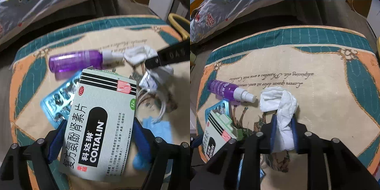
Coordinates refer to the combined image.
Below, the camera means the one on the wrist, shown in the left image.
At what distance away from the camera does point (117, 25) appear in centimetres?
21.9

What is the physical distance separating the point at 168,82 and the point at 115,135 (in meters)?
0.144

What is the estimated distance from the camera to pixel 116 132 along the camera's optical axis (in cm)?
9.8

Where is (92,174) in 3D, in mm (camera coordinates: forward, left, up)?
(81, 4, -83)

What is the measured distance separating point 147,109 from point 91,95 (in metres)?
0.092

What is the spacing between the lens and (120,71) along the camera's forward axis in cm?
16.8

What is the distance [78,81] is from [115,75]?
63 millimetres

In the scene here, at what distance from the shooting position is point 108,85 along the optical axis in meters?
0.116

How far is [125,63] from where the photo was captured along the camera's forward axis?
0.569 feet

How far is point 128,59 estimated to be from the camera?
16.7cm

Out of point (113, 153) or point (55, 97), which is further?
point (55, 97)

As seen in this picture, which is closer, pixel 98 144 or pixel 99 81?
pixel 98 144

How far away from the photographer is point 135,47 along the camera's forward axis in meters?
0.172

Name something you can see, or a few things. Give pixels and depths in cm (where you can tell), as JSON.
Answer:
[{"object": "white cabinet", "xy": [165, 2]}, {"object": "blue face mask", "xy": [157, 130], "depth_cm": 10.6}, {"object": "blue blister pack", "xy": [60, 101], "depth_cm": 14.3}, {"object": "pale green Coltalin medicine box", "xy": [100, 125], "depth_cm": 10.0}, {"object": "small foil packet", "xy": [148, 81], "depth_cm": 14.5}]

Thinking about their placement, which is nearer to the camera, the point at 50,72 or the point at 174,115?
the point at 174,115

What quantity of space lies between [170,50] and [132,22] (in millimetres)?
236

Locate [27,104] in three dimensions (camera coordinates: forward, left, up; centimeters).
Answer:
(15.6, 12.4, -1.8)

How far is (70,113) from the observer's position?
0.104 metres
